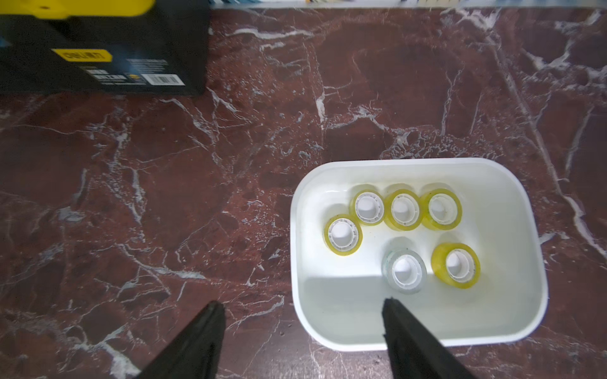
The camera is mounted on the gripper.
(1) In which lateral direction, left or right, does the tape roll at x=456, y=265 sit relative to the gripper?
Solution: right
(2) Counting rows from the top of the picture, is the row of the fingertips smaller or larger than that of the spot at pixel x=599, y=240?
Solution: larger
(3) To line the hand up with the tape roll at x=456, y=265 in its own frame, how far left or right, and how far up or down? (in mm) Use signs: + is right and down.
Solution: (192, 114)
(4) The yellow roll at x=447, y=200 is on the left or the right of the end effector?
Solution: right
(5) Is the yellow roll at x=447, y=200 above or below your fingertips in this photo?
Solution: above
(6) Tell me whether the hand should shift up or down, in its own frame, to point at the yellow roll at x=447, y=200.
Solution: down
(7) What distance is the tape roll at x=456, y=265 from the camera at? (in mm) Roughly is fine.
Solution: 268
